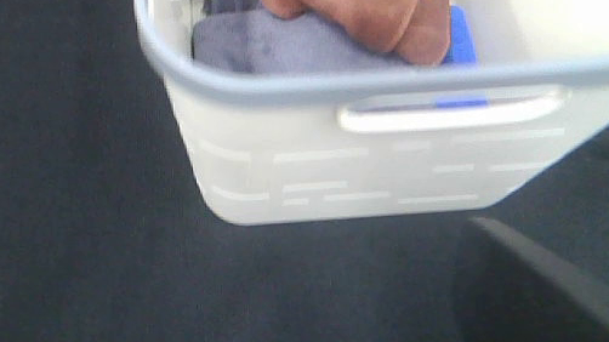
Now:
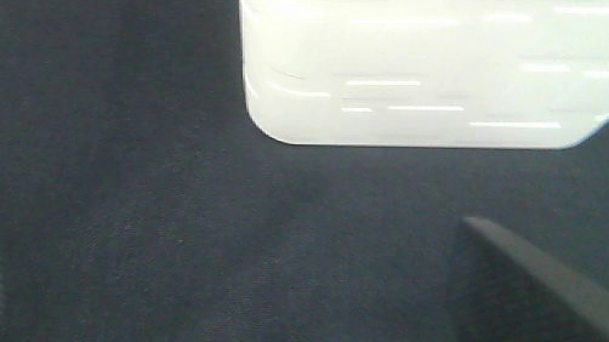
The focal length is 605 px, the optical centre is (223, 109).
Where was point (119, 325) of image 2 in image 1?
out of view
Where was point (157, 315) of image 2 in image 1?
out of view
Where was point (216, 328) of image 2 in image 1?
out of view
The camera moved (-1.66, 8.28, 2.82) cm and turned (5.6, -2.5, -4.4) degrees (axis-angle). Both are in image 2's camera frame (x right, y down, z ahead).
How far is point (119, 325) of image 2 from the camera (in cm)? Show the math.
Same point in image 1: out of view, so can't triangulate
Depth ≈ 26.0 cm
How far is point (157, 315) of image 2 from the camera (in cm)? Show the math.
Same point in image 1: out of view, so can't triangulate
Depth ≈ 26.3 cm
